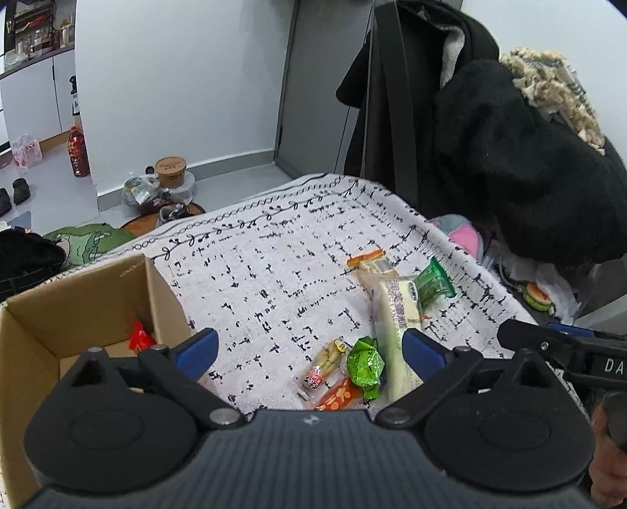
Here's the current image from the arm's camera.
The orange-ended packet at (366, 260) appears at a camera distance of 12.9 in.
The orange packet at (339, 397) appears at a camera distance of 8.5 in.
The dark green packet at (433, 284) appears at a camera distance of 11.4 in.
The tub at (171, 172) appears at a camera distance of 40.1 in.
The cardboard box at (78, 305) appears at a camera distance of 7.1 in.
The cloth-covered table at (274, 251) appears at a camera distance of 13.1 in.
